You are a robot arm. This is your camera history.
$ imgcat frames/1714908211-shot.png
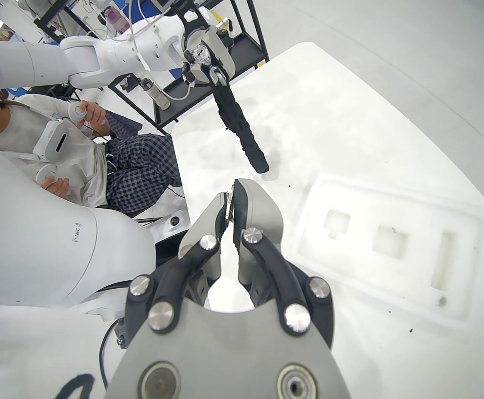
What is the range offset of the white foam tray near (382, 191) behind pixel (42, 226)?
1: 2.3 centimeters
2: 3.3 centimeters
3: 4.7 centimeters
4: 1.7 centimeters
3
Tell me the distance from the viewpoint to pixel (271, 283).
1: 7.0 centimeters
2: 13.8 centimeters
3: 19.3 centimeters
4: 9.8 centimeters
1
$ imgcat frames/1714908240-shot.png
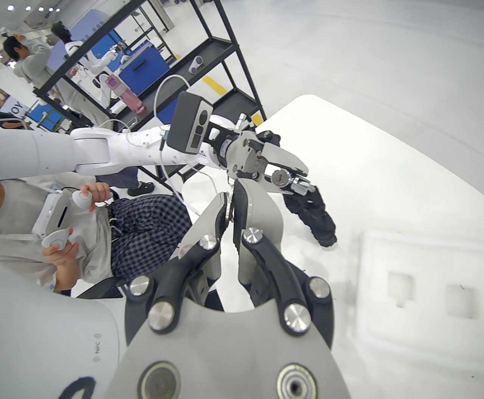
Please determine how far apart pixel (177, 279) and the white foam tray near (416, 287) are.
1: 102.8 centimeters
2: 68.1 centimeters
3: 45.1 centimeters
3
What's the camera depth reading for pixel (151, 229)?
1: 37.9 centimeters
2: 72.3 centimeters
2
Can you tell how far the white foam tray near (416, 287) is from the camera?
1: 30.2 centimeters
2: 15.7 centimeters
1
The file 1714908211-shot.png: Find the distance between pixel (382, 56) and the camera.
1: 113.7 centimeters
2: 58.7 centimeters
1
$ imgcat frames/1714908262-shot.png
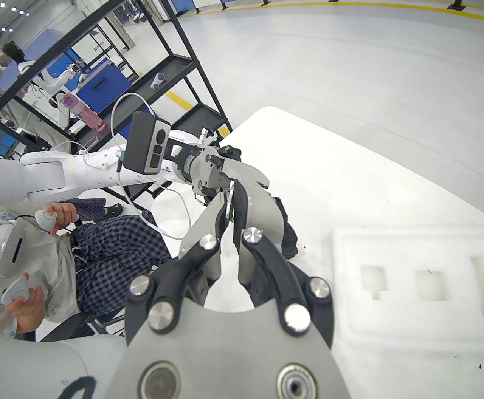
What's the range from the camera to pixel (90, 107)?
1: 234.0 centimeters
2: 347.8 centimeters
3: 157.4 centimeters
3
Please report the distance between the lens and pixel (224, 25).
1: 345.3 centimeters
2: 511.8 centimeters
1
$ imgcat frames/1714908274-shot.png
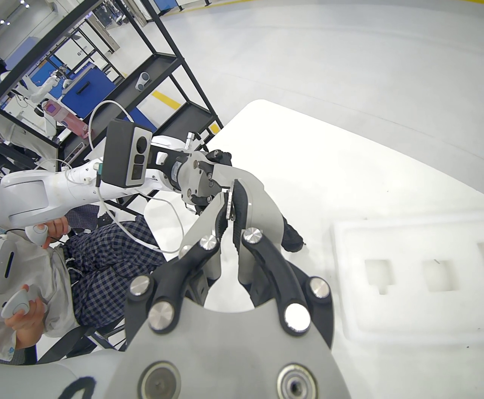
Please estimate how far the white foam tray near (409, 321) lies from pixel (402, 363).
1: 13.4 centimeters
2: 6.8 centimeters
2
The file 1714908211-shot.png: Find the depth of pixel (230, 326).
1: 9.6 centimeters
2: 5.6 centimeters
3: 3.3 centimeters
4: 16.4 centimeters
2
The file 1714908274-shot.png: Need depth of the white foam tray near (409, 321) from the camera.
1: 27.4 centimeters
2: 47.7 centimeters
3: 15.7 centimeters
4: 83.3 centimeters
1
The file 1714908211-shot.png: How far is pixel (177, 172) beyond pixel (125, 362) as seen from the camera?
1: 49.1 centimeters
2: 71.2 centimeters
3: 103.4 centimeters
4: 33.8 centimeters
2
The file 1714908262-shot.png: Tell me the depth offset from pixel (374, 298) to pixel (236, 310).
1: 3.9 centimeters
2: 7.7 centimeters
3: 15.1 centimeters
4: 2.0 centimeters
2
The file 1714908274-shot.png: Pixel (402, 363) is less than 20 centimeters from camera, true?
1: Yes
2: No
2
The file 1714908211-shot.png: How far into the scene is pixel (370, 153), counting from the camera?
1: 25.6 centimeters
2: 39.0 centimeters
2
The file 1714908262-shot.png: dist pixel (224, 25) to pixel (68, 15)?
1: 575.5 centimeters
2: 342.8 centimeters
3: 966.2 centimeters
2
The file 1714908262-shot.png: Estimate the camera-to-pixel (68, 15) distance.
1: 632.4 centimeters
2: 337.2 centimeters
2
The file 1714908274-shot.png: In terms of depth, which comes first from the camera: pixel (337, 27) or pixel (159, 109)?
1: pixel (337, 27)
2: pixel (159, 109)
1
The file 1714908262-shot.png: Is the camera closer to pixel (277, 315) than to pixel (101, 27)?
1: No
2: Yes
2
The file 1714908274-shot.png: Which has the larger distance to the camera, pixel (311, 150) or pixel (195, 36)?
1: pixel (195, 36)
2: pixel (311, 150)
1
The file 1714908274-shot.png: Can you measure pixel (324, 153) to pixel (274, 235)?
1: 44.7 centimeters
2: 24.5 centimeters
1
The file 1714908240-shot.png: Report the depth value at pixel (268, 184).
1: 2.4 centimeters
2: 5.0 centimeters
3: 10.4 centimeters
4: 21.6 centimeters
4
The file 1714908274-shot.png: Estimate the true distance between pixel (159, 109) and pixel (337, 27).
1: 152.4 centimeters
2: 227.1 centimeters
2
